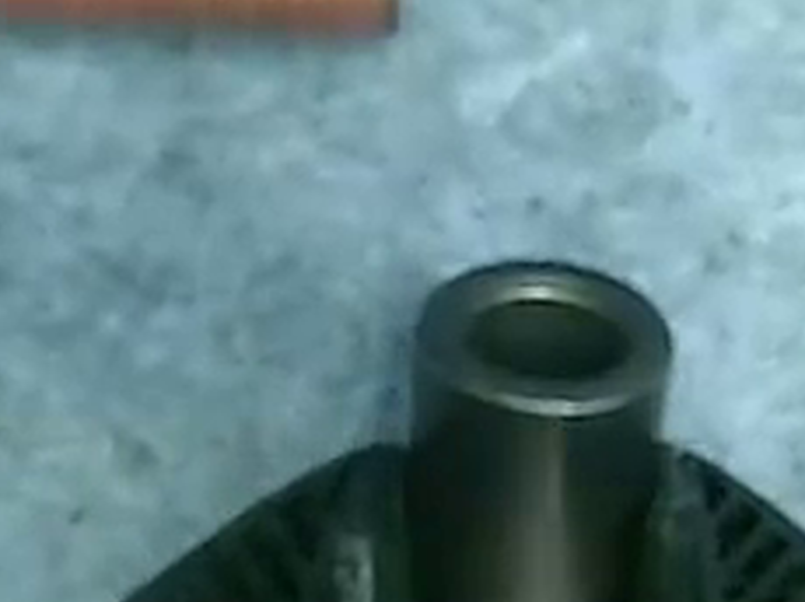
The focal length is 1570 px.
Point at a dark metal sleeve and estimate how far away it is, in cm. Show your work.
Pixel: (530, 488)
Edges: (406, 497), (643, 518)
Apparent size = sqrt((643 - 406)**2 + (518 - 497)**2) = 238 px
Real size ~ 1.7 cm
Distance = focal length * real size / apparent size = 1570 * 1.7 / 238 = 11.2 cm
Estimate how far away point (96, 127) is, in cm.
11.2
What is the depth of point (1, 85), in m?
0.110
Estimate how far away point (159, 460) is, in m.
0.126
